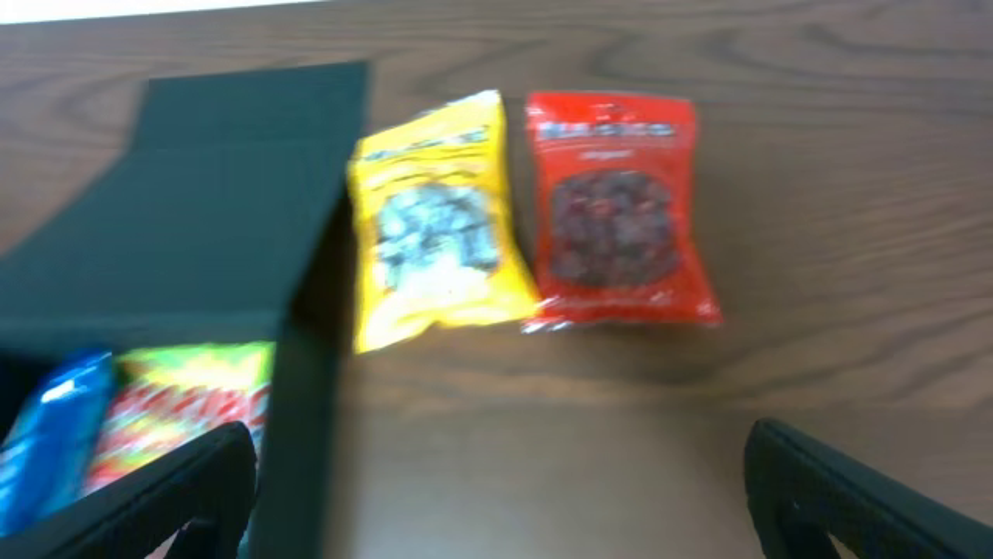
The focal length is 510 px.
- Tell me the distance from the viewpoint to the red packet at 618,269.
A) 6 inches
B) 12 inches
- B
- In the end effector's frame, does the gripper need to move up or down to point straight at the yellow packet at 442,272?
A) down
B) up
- A
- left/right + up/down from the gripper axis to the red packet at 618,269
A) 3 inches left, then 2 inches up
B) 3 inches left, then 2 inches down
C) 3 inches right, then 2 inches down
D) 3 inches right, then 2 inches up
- C
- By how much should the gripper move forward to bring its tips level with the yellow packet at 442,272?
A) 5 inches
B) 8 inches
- B
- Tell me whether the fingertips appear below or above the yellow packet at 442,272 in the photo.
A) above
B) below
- B
